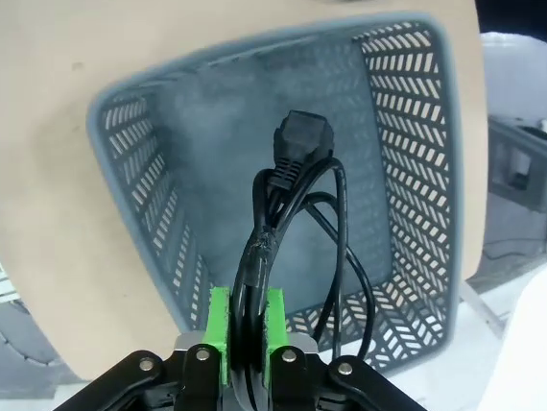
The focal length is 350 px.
(1) What distance is there between the point at x=195, y=316 and the point at x=25, y=36, in centimeters?
Solution: approximately 30.0 centimeters
(2) What distance is there between the point at x=109, y=239 and the point at x=158, y=4, in centimeters?
Solution: approximately 23.3 centimeters
(3) What distance is there between the point at x=412, y=377 and the point at x=243, y=18, in centimeters?
Solution: approximately 152.7 centimeters
(4) Out of the point at x=109, y=239 and the point at x=412, y=377, which is closer in?
Solution: the point at x=109, y=239
(5) distance camera the point at x=25, y=36
Report lengths in centimeters.
Solution: approximately 24.0 centimeters
